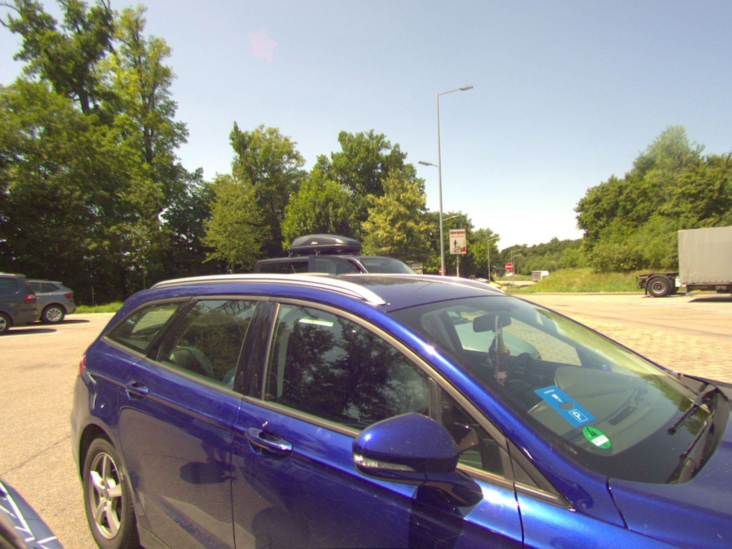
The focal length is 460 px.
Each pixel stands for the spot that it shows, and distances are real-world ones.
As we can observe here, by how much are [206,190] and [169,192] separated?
6232mm

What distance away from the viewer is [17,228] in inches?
970

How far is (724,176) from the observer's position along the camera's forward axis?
33635 mm

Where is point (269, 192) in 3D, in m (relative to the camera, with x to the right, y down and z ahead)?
(-9.21, -7.60, 43.79)

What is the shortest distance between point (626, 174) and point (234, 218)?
136ft

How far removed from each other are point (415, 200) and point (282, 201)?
29.4 meters

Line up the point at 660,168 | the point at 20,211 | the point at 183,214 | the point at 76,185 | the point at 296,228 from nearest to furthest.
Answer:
the point at 20,211 < the point at 76,185 < the point at 296,228 < the point at 183,214 < the point at 660,168

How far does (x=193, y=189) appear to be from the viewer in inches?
1692

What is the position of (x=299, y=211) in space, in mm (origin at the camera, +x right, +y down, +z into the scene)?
(-5223, -4833, 36259)

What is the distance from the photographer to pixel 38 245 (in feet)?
81.0

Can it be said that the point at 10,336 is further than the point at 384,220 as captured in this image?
No

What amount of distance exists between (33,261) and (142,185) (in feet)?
26.6

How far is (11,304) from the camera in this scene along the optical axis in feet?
42.9

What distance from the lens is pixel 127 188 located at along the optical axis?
28.0 meters

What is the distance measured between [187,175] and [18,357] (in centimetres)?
3737

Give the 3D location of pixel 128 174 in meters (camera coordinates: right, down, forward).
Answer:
(-15.50, -6.33, 30.00)

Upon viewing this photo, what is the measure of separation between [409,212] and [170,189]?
2149cm

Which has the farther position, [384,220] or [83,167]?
[83,167]

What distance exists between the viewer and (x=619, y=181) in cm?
4954

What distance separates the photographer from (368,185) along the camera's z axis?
71577mm

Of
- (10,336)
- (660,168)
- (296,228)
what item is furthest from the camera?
(660,168)

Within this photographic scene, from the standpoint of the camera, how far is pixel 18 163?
25.5 metres
